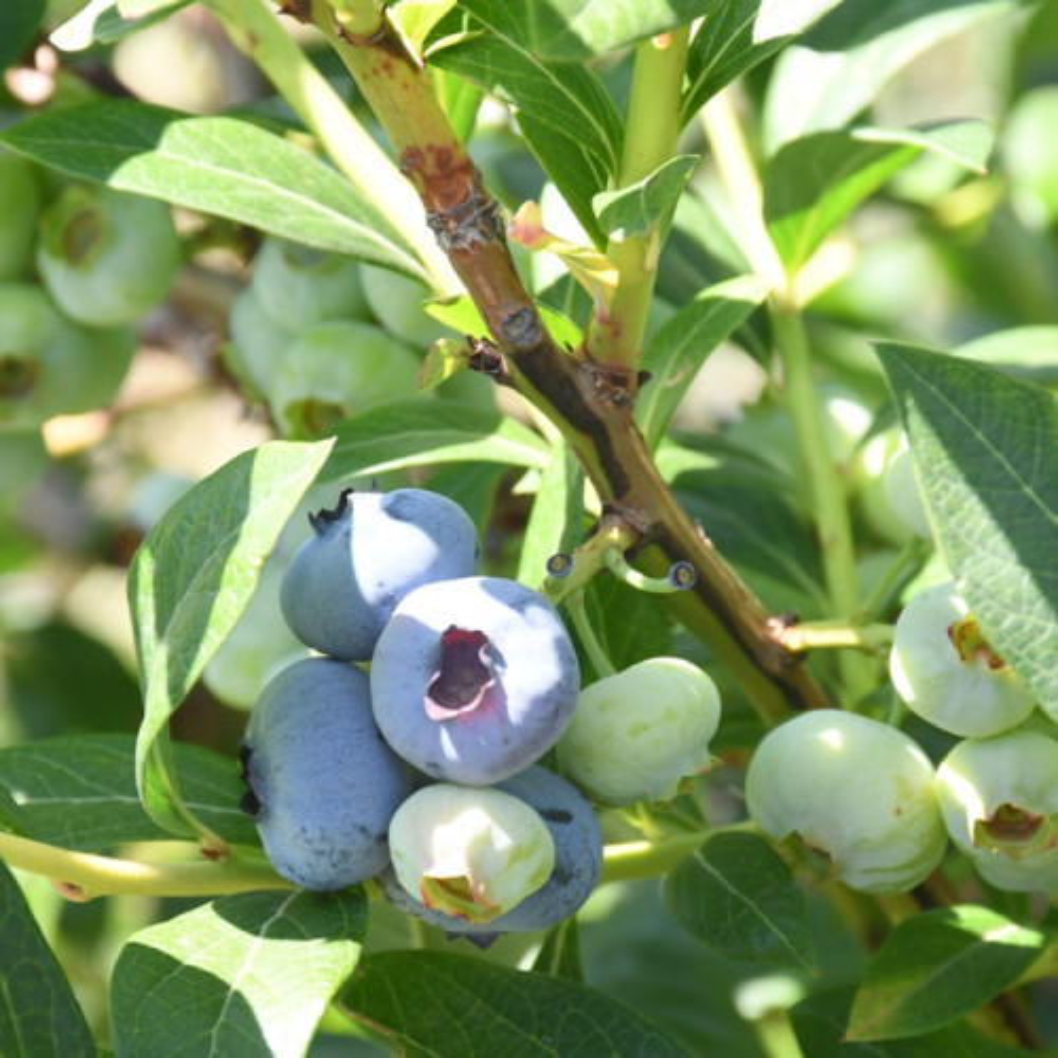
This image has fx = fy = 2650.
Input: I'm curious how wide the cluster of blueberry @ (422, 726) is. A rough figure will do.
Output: 3 cm
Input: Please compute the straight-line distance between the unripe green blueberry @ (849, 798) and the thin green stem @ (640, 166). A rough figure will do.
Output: 5 cm
